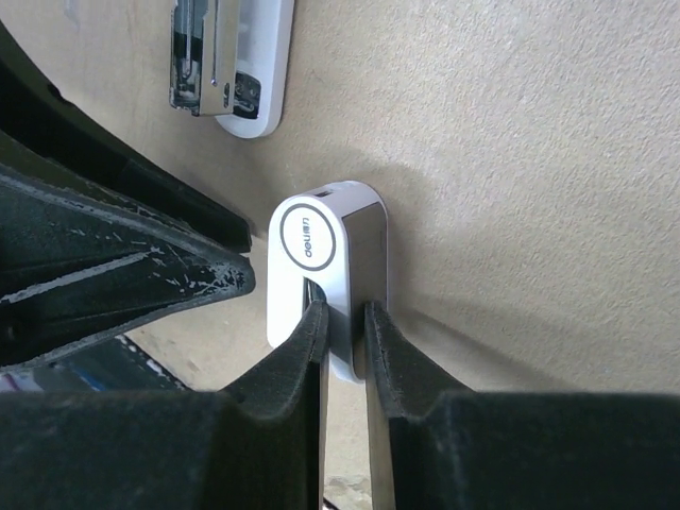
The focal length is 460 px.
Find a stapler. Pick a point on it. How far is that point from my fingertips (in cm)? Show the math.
Where the fingertips would meet: pixel (347, 310), depth: about 15.0 cm
Stapler: pixel (230, 32), depth: about 13.7 cm
Ahead = object depth - fingertip depth = 13.7 - 15.0 = -1.3 cm
Right of the fingertips: about -3.5 cm
Down from the fingertips: about -8.4 cm
Straight-line distance = sqrt(ahead^2 + right^2 + down^2) = sqrt((-1.3)^2 + (-3.5)^2 + (-8.4)^2) = 9.2 cm
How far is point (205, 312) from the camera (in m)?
0.23
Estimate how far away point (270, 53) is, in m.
0.15
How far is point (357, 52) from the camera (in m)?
0.14
